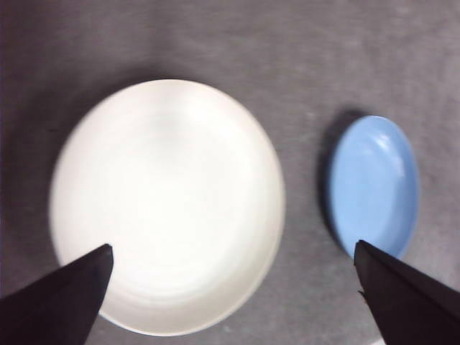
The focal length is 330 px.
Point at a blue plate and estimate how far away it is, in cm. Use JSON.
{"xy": [374, 183], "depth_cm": 44.6}
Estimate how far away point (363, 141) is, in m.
0.434
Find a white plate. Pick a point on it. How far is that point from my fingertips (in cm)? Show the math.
Where the fingertips would meet: at (238, 251), depth ≈ 12.3 cm
White plate: at (167, 205), depth ≈ 28.0 cm
Ahead = object depth - fingertip depth = 28.0 - 12.3 = 15.7 cm
Right of the fingertips ≈ -6.0 cm
Down from the fingertips ≈ -0.2 cm
Total distance = sqrt(ahead^2 + right^2 + down^2) = sqrt(15.7^2 + (-6.0)^2 + (-0.2)^2) = 16.8 cm
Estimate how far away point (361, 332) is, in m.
0.438
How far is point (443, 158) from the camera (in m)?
0.595
